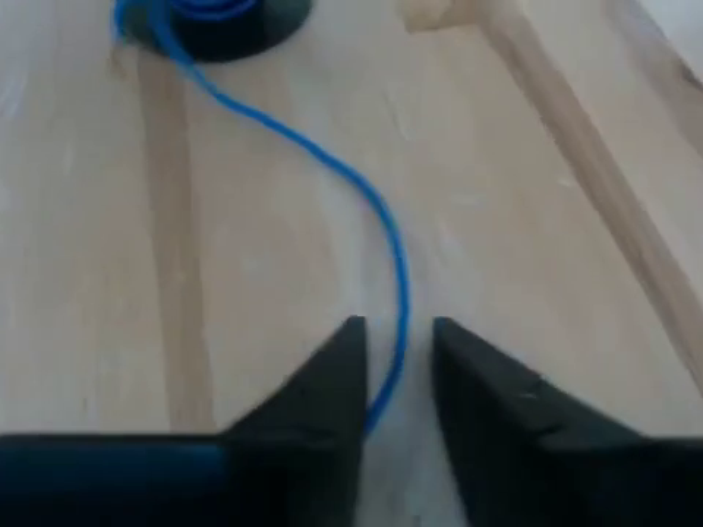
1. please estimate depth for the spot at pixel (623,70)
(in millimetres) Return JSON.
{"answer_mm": 142}
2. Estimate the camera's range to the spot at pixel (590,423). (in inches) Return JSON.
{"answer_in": 2.3}
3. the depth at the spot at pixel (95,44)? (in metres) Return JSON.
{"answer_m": 0.144}
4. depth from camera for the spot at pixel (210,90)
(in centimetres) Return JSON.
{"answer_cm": 13.7}
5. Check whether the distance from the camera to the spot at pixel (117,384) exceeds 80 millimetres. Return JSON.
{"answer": true}
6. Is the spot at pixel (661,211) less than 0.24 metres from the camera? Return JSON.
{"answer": true}
